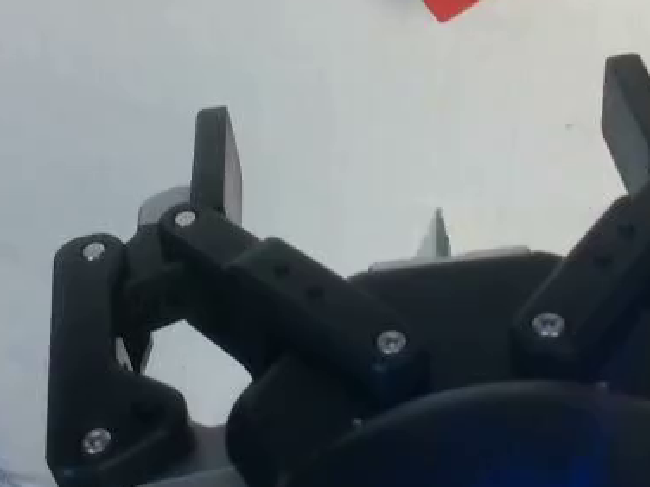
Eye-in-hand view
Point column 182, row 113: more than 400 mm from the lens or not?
Yes.

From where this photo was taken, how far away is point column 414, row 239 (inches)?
Around 28.7 in.

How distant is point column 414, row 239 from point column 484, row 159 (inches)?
3.2 in or so.

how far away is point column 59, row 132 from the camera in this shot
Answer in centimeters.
65.8 cm or so.

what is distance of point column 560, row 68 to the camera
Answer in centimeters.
Depth: 63.5 cm.

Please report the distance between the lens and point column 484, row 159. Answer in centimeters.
Its depth is about 68.2 cm.

